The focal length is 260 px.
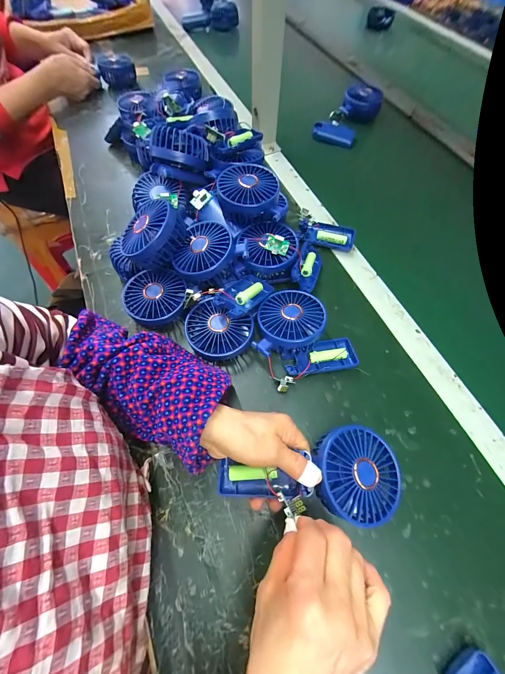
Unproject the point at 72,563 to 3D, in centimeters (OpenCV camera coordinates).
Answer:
(-11.4, 14.3, 16.6)

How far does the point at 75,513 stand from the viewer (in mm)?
176

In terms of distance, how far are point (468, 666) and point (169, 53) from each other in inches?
47.85

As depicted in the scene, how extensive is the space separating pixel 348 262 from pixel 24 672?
50.0 centimetres

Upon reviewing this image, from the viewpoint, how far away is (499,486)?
29.4 centimetres

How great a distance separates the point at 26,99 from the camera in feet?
1.880

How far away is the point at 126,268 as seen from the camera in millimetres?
385

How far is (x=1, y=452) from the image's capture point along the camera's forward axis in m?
0.152

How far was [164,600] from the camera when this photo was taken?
0.255 metres

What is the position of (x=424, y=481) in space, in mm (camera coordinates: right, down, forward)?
(193, 162, 296)

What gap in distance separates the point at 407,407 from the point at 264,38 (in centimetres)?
67.2

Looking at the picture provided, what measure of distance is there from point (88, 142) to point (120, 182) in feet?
0.494

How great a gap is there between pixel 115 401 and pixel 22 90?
2.393 ft

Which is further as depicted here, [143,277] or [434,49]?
[434,49]

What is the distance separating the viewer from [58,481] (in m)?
0.171

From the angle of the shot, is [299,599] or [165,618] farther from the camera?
[165,618]

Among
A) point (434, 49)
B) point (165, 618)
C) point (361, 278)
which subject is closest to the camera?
point (165, 618)

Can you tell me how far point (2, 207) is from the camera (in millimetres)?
705

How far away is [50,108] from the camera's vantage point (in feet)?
1.926

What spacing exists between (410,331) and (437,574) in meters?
0.274

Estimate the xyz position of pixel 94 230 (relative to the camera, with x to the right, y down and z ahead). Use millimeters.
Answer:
(-271, -183, 451)

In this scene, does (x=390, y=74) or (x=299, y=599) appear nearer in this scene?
(x=299, y=599)

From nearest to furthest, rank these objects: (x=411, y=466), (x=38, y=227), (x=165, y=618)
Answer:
(x=165, y=618)
(x=411, y=466)
(x=38, y=227)
